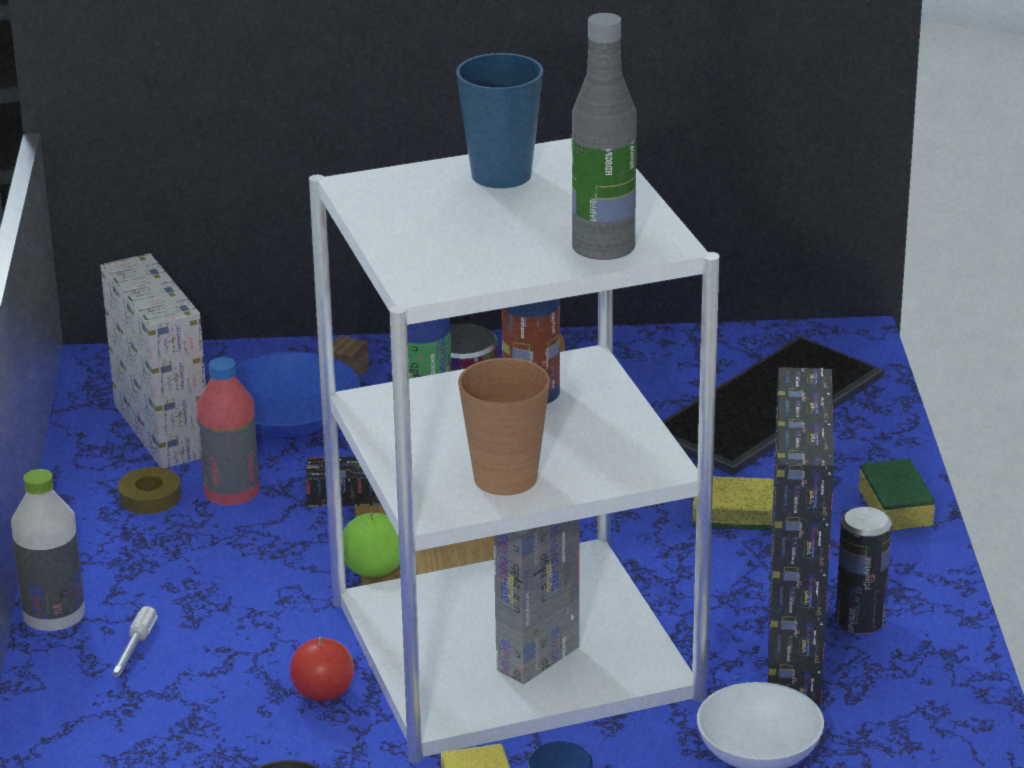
Order the keyboard @ column 757, row 402 and the cup @ column 504, row 422 by distance to the camera: which is closest?
Answer:
Closer: the cup
Between the point at column 668, row 271 and the bottle @ column 227, row 437, which is nearer the lens?
Answer:
Looks like the point at column 668, row 271.
Of the two, the point at column 540, row 618 and the point at column 269, row 430, which one is farther back?
Answer:
The point at column 269, row 430 is farther.
depth of the point at column 815, row 60
Give it in m.
Answer:
Maybe 3.37 meters.
In this photo, does the point at column 503, row 603 lie less than 1.6 meters from the point the shot was taken from? (yes/no)
Answer:
No
